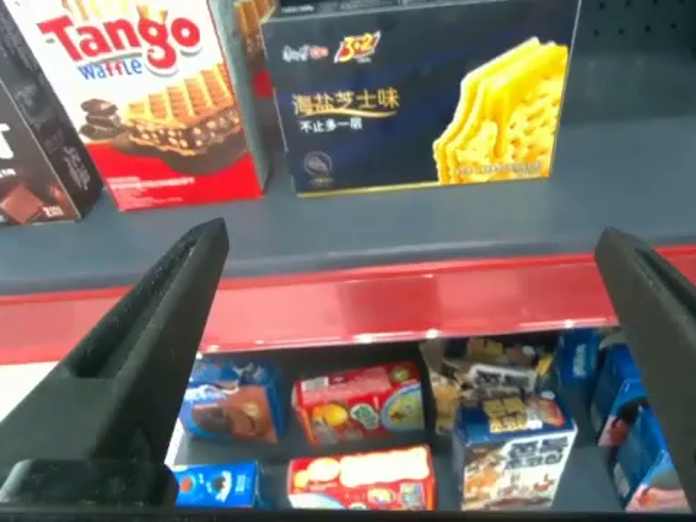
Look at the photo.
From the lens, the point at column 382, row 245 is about 25.7cm away.
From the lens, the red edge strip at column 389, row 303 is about 25.0cm away.
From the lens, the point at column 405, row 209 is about 28.3cm away.
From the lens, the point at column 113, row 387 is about 7.7cm away.
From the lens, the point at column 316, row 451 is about 60.3cm away.
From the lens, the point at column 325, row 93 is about 25.8cm away.
